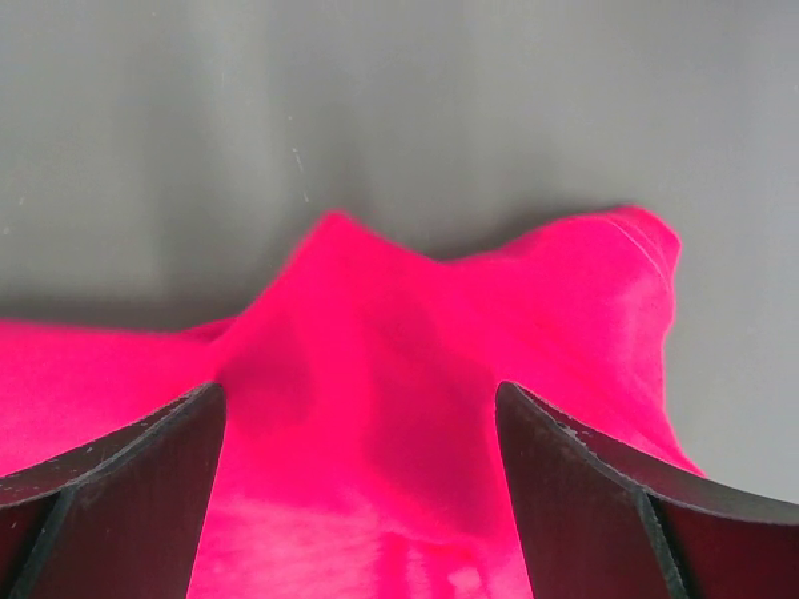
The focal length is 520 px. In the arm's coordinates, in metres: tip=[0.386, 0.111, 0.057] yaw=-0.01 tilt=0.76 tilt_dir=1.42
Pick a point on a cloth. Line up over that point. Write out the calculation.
Cloth: pixel (360, 522)
Spot straight below the gripper: (354, 383)
Error right in the image ≈ 0.002 m
Error up in the image ≈ -0.048 m
Image right, in the arm's axes = (cos(yaw), sin(yaw)) = (cos(-0.01), sin(-0.01)) = (1.000, -0.010)
Image up, in the arm's axes = (-sin(yaw), cos(yaw)) = (0.010, 1.000)
Move = error right × image right + error up × image up = 0.002 × (1.000, -0.010) + (-0.048) × (0.010, 1.000) = (0.002, -0.048) m
New position = tip + move = (0.386, 0.111) + (0.002, -0.048) = (0.388, 0.063) m
Length of the move = √(0.002² + (-0.048)²) = 0.048 m
Already lined up (within 0.02 m)? 0.048 ≥ 0.02, so no
